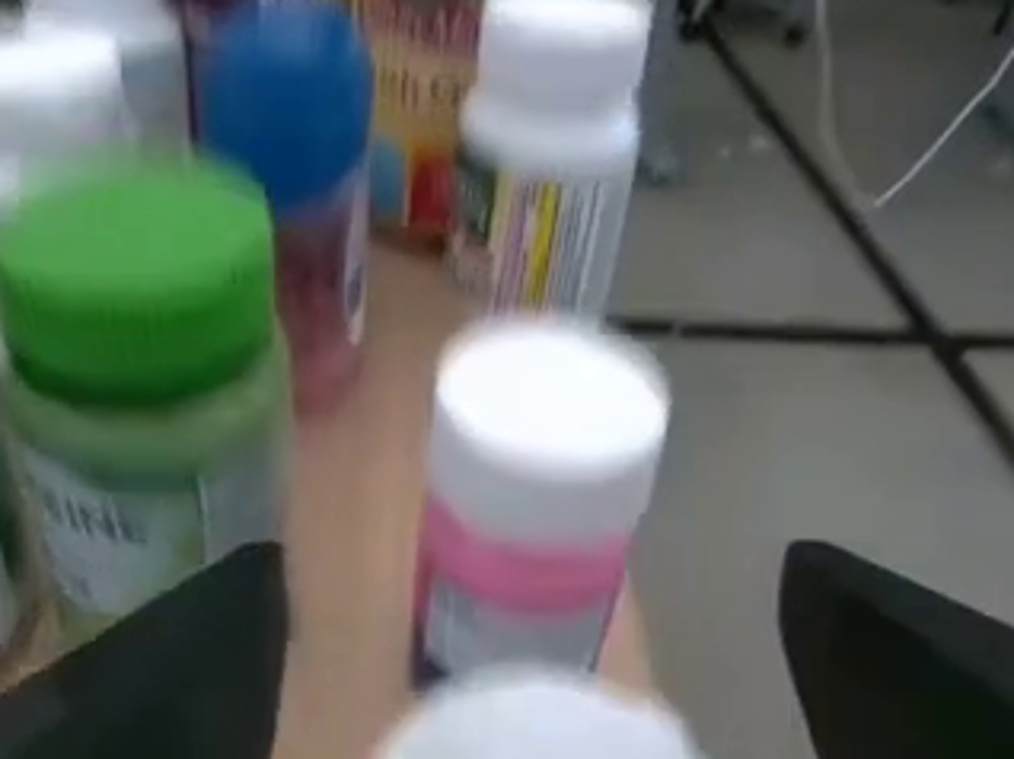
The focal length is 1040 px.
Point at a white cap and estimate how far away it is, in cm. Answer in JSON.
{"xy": [550, 393], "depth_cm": 16.0}
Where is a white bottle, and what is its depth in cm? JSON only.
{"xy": [550, 110], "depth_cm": 25.4}
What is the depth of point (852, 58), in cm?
326.3
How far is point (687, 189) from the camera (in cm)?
249.4
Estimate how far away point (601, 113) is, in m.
0.263
